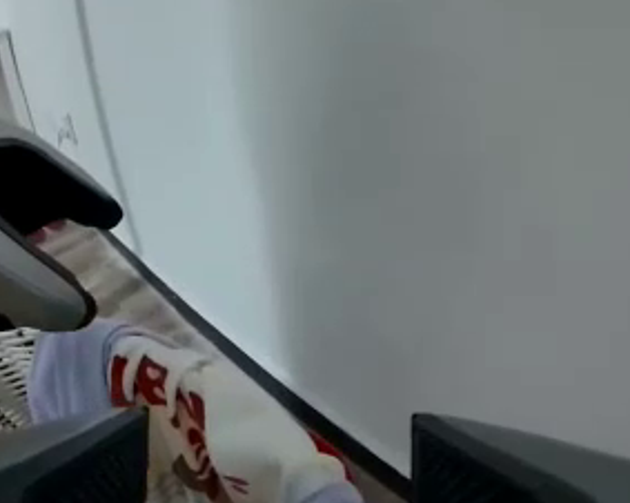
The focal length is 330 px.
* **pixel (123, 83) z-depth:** 44 cm
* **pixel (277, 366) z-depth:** 54 cm
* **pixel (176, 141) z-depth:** 42 cm
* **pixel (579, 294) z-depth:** 19 cm
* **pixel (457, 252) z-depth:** 25 cm
